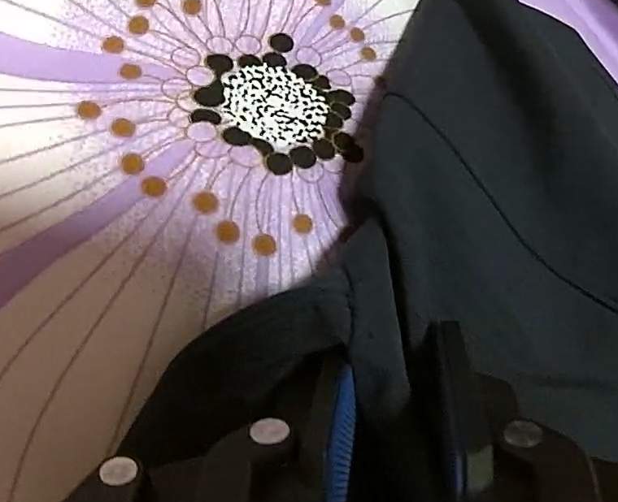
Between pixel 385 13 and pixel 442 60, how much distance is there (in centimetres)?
3.0

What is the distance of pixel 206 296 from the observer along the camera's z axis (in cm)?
10.7

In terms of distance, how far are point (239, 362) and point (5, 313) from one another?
0.049m

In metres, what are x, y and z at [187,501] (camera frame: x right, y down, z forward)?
(-0.020, 0.038, 0.069)

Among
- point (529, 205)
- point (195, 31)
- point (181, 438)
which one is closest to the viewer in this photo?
point (181, 438)

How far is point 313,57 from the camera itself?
142mm

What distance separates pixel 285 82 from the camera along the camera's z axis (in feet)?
0.443

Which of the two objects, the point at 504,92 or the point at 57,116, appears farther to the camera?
the point at 504,92

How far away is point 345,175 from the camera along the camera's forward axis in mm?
136

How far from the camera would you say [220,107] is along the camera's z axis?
123mm

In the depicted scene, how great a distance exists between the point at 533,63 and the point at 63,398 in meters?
0.173

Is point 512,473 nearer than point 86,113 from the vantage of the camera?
Yes

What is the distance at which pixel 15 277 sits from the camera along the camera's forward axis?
88mm

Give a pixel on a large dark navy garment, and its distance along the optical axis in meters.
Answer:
(565,186), 0.147 meters

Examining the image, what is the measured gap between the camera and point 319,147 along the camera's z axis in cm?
13.5

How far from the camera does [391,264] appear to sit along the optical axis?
0.400ft

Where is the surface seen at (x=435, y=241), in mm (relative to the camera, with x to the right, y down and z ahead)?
(33, -2, 128)

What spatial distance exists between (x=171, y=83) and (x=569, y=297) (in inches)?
5.06
